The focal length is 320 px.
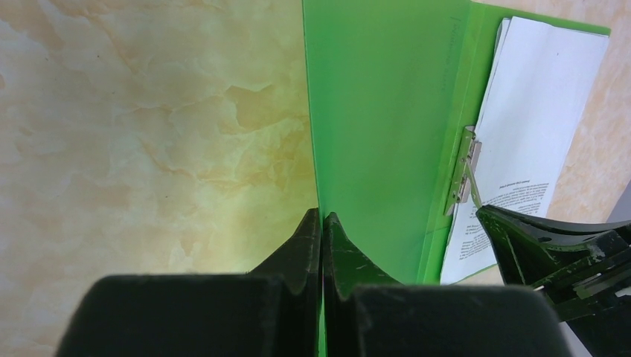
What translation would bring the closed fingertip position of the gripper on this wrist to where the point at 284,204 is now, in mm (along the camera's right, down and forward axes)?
(-27, 1, 94)

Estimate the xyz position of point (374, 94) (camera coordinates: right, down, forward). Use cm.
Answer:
(4.0, -6.3, 24.1)

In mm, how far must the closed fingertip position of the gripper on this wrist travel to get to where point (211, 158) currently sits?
93

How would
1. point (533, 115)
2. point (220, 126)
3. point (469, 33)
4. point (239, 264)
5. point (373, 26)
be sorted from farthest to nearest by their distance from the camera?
point (533, 115) > point (469, 33) > point (239, 264) > point (373, 26) > point (220, 126)

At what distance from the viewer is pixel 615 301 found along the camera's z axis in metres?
0.180

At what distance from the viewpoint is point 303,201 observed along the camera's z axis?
251 mm

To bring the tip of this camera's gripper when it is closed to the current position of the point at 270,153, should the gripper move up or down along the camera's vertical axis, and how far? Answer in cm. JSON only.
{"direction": "up", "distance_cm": 3.6}

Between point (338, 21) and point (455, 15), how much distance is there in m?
0.112

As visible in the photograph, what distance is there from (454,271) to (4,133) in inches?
16.52

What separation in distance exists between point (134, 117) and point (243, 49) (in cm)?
7.2

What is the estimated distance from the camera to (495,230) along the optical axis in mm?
282

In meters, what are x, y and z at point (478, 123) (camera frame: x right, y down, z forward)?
(0.157, -0.055, 0.318)

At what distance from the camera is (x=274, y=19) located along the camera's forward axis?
191mm

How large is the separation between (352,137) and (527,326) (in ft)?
0.722

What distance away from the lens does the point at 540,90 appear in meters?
0.355

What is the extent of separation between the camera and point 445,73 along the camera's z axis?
0.272 m

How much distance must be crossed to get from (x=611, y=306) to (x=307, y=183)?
7.81 inches

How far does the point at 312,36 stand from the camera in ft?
0.676

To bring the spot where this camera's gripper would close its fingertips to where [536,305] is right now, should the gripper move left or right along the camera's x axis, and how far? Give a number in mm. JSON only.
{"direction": "right", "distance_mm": 22}

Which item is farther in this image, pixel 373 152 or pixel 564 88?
pixel 564 88

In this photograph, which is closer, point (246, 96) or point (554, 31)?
point (246, 96)

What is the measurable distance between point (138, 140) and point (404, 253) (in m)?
0.263

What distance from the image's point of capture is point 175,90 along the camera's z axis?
0.586 feet

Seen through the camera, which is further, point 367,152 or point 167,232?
point 367,152

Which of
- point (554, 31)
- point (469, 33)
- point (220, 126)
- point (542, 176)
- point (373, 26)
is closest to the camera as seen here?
point (220, 126)

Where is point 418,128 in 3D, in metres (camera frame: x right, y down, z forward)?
(0.085, -0.044, 0.278)

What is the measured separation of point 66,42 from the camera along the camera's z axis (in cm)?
14.9
